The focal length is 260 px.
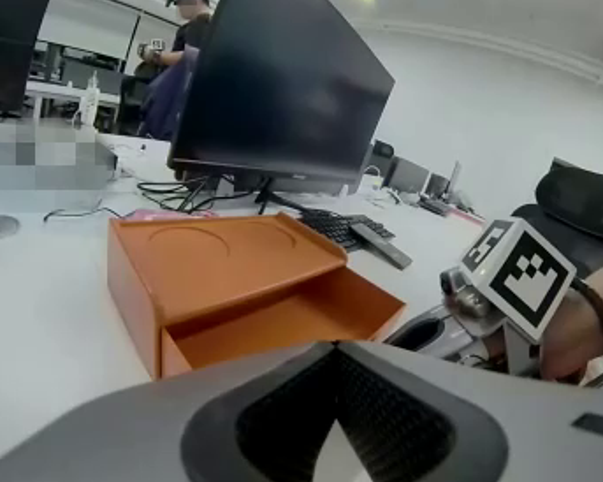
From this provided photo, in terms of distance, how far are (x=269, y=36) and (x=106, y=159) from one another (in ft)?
1.261

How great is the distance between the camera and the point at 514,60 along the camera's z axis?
86.52 inches

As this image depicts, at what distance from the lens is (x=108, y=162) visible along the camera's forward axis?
45.5 cm

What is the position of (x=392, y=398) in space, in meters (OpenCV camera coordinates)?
(0.026, 0.047, 0.071)

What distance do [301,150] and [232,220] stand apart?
28.6cm

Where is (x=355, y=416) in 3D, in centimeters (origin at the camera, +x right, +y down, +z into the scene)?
(1.9, 6.6, 9.0)

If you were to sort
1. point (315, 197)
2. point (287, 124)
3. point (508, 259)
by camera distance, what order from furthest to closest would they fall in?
point (315, 197) > point (287, 124) > point (508, 259)

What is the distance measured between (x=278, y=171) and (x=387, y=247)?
0.308 metres

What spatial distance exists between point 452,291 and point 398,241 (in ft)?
1.844

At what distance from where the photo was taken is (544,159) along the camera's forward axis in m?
2.256

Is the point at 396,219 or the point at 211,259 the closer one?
the point at 211,259

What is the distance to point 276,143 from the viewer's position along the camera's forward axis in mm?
498

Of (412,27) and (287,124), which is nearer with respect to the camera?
(287,124)

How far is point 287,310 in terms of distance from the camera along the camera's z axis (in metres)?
0.336

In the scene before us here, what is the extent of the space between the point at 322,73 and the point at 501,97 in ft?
11.059

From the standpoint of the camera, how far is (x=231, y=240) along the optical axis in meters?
0.314

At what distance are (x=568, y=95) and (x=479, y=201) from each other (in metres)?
1.775

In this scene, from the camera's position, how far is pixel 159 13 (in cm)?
235.9

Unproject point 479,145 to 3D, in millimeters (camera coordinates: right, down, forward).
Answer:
(2177, -1146, 2679)

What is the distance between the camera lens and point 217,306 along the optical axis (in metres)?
0.212

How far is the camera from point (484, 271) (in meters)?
0.156

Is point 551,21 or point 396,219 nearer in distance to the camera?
point 396,219

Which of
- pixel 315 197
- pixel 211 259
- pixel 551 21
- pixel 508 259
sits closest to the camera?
pixel 508 259
